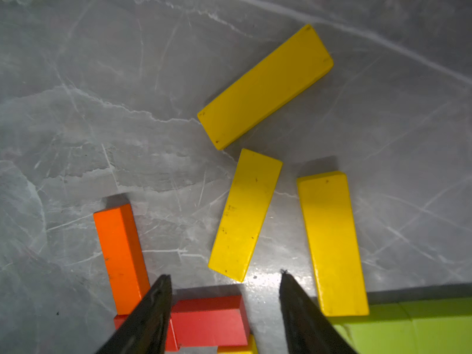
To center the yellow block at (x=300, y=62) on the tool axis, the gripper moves 5 centimeters right and 9 centimeters up.
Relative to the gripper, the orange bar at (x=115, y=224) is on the left.
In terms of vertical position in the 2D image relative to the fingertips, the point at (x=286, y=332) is further down.
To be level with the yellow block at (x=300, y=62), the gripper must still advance 8 centimeters.
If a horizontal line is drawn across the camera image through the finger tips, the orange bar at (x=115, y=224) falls above it.
